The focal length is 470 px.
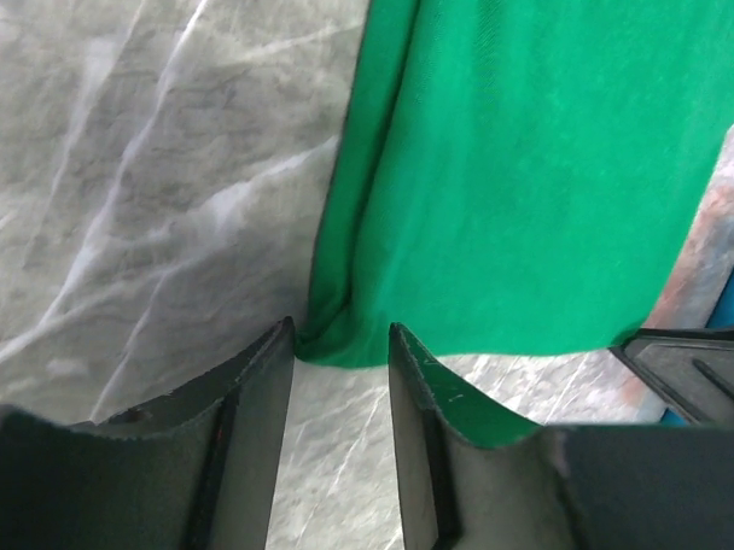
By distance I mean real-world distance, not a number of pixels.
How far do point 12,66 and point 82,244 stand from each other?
0.038m

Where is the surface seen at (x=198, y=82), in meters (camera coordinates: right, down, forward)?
(-0.040, -0.046, 0.111)

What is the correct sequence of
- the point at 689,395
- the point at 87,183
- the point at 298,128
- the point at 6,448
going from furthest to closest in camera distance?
1. the point at 689,395
2. the point at 298,128
3. the point at 87,183
4. the point at 6,448

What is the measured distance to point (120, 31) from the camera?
98 mm

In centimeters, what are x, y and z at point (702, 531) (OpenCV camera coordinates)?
(2.1, 1.6, 2.9)

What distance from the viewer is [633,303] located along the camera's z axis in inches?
10.46

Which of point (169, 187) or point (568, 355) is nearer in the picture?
point (169, 187)

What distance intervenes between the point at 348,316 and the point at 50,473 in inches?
4.66

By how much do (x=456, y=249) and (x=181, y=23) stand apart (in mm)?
111

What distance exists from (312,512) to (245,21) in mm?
179

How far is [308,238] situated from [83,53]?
7.3cm

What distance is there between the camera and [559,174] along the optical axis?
189mm

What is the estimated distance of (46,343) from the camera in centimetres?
11.1

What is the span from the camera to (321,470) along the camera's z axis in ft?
0.619

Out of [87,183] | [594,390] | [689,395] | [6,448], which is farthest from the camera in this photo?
[594,390]

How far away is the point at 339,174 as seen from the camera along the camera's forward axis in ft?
0.460

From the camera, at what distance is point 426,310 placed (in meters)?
0.177

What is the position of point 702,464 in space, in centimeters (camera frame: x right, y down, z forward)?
(2.3, 1.3, 3.2)

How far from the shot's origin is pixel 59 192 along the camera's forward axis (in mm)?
102

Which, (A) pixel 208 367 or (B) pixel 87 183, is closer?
(B) pixel 87 183

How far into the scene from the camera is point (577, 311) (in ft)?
0.786

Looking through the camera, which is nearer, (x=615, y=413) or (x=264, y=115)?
(x=264, y=115)

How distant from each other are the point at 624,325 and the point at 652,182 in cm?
8.7
